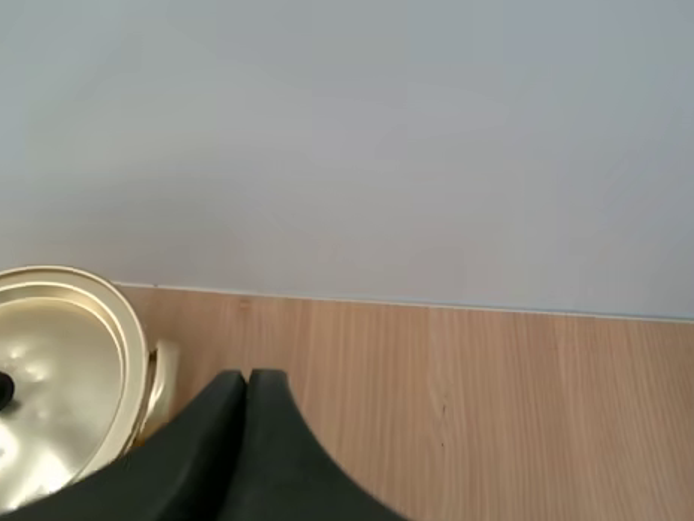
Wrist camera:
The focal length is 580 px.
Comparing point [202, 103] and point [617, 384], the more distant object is point [617, 384].
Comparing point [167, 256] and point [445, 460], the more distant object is point [167, 256].
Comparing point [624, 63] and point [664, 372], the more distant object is point [664, 372].
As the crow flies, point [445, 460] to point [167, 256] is 22.6 cm.
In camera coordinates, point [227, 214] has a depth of 35.6 cm.
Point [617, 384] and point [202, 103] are 29.8 cm apart.
